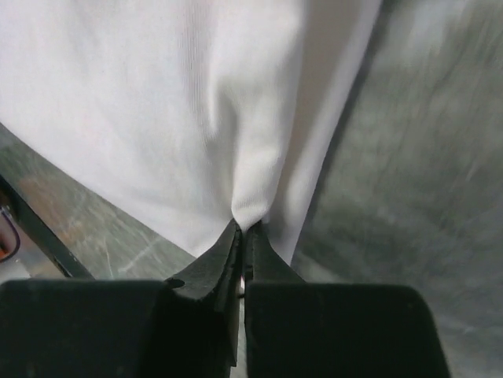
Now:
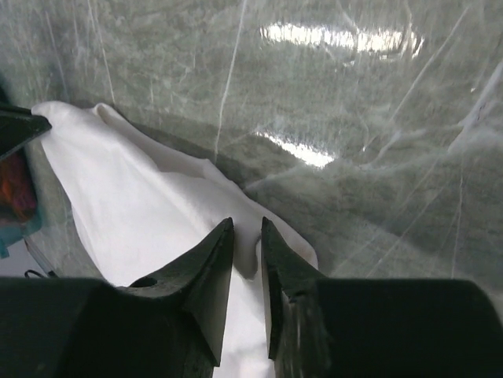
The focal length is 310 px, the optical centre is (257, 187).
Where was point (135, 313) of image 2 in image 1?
on the gripper
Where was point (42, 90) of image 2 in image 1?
out of view
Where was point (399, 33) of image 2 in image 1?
out of view
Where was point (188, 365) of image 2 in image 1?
on the gripper
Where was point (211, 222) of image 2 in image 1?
moved
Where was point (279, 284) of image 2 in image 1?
on the gripper
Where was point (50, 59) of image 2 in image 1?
out of view
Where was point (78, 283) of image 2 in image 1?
on the gripper
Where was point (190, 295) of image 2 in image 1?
on the gripper
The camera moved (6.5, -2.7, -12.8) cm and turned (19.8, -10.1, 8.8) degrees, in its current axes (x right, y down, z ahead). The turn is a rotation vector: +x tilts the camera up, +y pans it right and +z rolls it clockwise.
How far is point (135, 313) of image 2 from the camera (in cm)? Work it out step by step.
In image 1: it moves with the camera, so can't triangulate
Depth ≈ 4.5 cm
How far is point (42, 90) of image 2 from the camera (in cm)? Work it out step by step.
In image 1: out of view, so can't triangulate
Depth ≈ 39.2 cm
